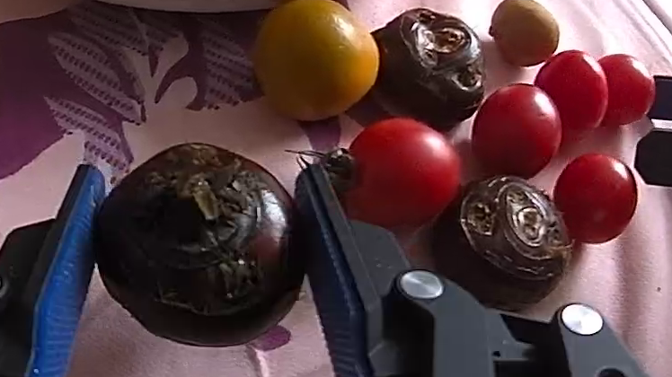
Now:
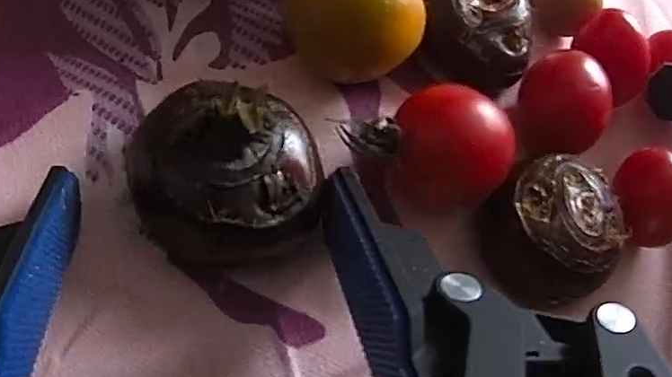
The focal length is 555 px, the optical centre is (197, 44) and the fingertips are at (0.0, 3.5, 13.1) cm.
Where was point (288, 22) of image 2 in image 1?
[257, 68]
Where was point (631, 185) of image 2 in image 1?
[572, 190]
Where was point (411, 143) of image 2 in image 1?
[364, 172]
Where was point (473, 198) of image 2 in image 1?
[422, 218]
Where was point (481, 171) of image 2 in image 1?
[429, 194]
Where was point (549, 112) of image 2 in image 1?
[500, 142]
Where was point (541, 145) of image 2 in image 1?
[490, 170]
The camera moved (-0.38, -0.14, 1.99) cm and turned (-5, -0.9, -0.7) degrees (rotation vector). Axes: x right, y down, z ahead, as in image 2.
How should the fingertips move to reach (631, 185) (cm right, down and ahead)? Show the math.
Same point in image 1: (572, 190)
Lens distortion: too large to triangulate
Estimated depth ≈ 11.2 cm
Right of the camera ≈ 11.7 cm
Down from the camera ≈ 3.8 cm
Offset = (right, down, depth) − fingertips = (11.7, 3.8, 11.2) − (0.0, 3.5, 13.1) = (11.7, 0.3, -1.9) cm
Between the fingers? no
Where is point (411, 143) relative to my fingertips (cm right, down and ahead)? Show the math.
Same point in image 1: (364, 172)
Lens distortion: too large to triangulate
Estimated depth ≈ 11.8 cm
Right of the camera ≈ 4.9 cm
Down from the camera ≈ 2.2 cm
Offset = (right, down, depth) − fingertips = (4.9, 2.2, 11.8) − (0.0, 3.5, 13.1) = (4.9, -1.3, -1.3) cm
Between the fingers? maybe
